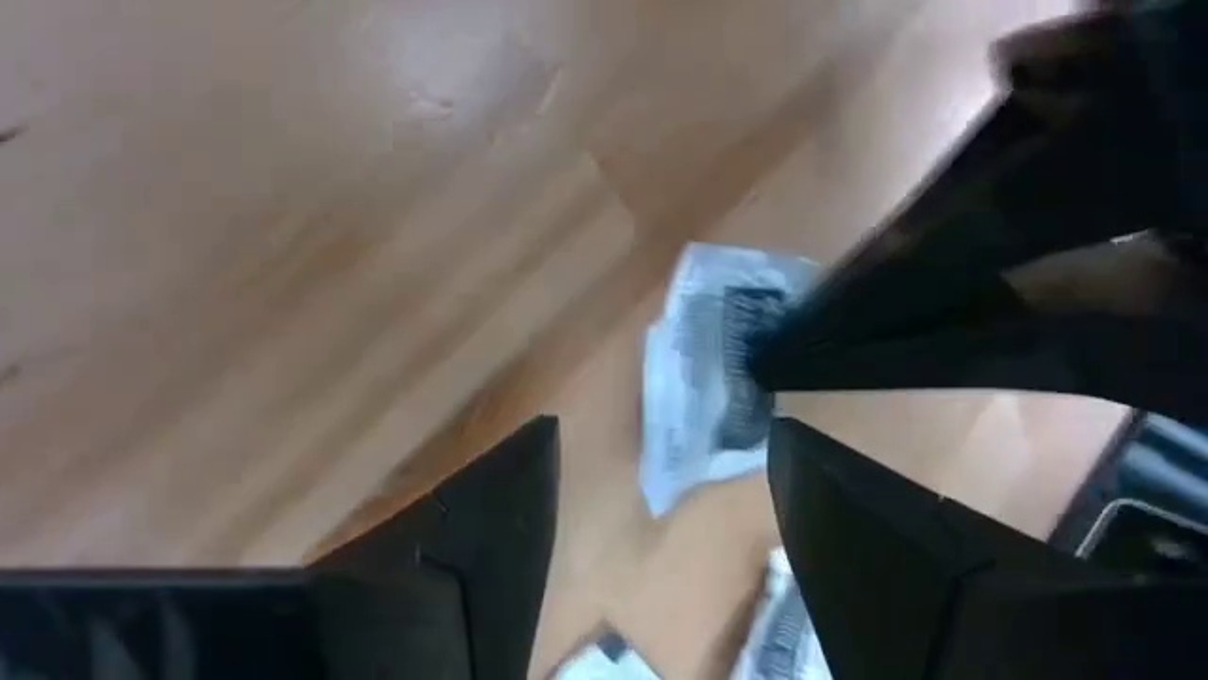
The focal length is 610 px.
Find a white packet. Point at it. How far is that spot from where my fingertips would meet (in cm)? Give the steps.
Where the fingertips would meet: at (665, 452), depth ≈ 11.0 cm
White packet: at (737, 289), depth ≈ 13.1 cm
Ahead = object depth - fingertip depth = 13.1 - 11.0 = 2.1 cm
Right of the fingertips ≈ 1.8 cm
Down from the fingertips ≈ -3.1 cm
Total distance = √(ahead² + right² + down²) = √(2.1² + 1.8² + (-3.1)²) = 4.2 cm
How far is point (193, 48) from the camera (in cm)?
7.6
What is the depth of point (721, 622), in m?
0.152
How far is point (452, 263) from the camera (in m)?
0.098
